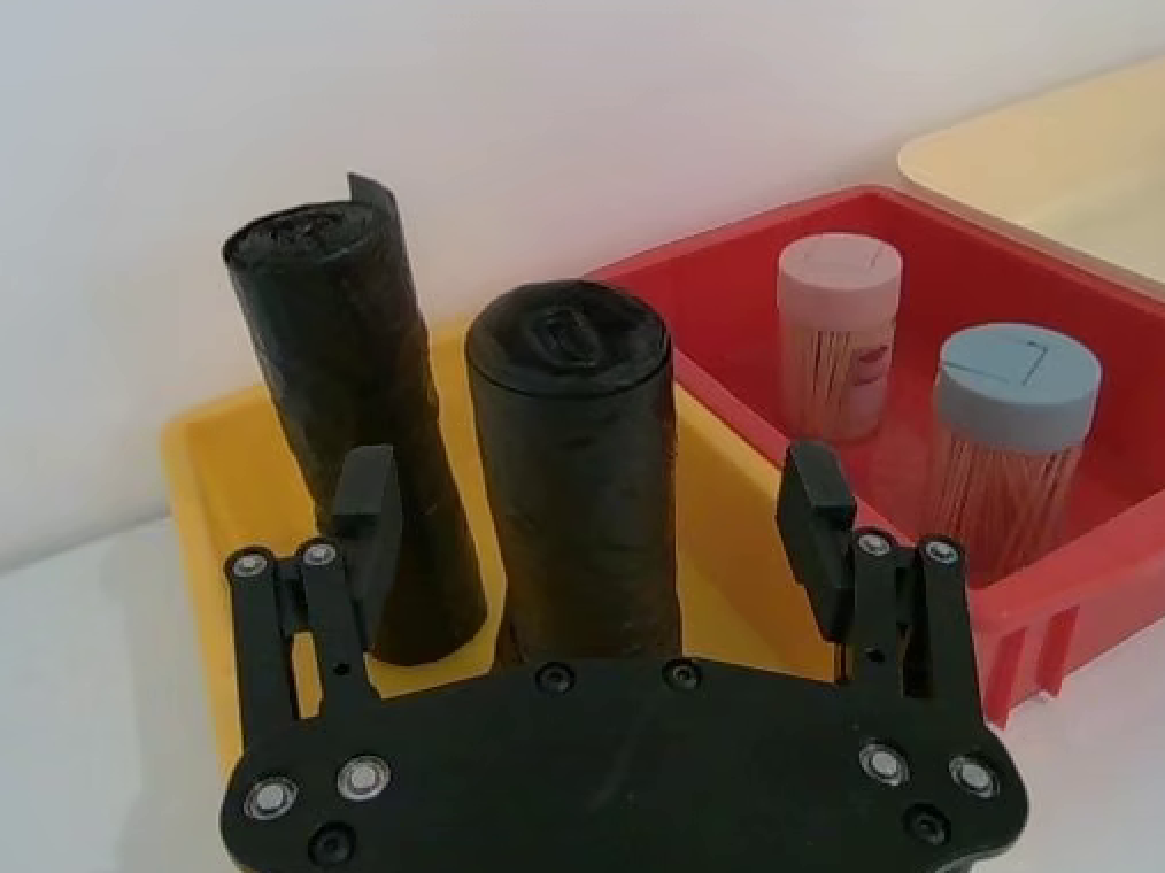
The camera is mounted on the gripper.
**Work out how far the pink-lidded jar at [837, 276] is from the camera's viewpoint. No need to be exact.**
38 cm

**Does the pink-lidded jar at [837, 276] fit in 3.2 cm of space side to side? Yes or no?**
no

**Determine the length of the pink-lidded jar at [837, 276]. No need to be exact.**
9 cm

